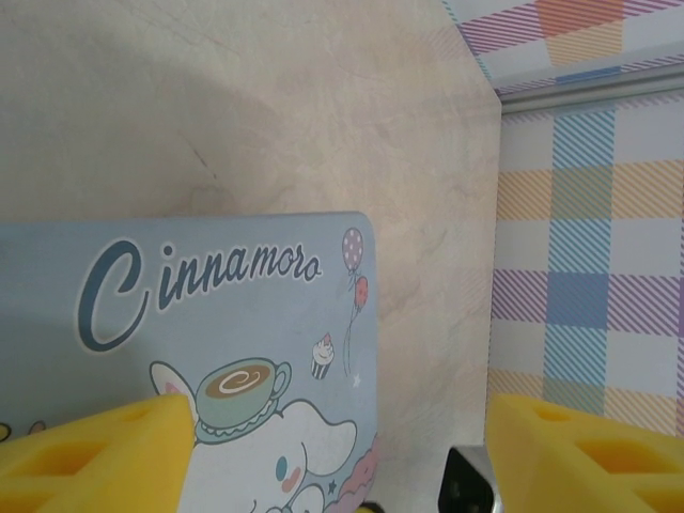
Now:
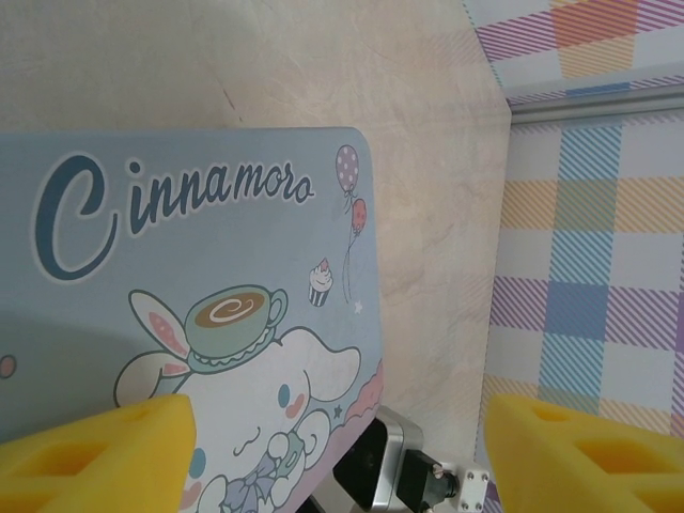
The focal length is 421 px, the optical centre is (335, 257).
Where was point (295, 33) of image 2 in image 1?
[266, 74]
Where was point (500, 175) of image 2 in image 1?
[493, 169]
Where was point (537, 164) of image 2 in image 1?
[530, 153]
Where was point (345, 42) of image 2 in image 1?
[320, 71]
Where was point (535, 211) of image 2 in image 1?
[531, 201]
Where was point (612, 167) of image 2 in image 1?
[607, 153]
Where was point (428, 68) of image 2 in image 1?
[410, 78]
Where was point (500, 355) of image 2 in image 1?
[504, 348]
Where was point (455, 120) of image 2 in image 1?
[443, 124]
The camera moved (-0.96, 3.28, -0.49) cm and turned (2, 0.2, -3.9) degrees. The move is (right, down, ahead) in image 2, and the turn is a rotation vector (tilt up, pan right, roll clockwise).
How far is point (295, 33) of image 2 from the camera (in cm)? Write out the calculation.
Match in image 1: (266, 74)
Lens distortion: small
With the camera's turn undone = (266, 74) rotated by (-2, -0.2, 3.9) degrees = (277, 87)
Shift in y = 87 - 33 = 54 px
Pixels from centre = 87 - 257 = -170 px
Depth = (focal length * move down - pixels from centre * move ahead) / shift = (421 * 3.28 - (-170) * (-0.49)) / 54 = (1380.88 - 83.3) / 54 = 1297.58 / 54 = 24.0 cm
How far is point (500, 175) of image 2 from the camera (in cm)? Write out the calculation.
Match in image 1: (493, 169)
Lens distortion: small
With the camera's turn undone = (493, 169) rotated by (-2, -0.2, 3.9) degrees = (495, 195)
Shift in y = 195 - 175 = 20 px
Pixels from centre = 195 - 257 = -62 px
Depth = (focal length * move down - pixels from centre * move ahead) / shift = (421 * 3.28 - (-62) * (-0.49)) / 20 = (1380.88 - 30.38) / 20 = 1350.5 / 20 = 67.5 cm
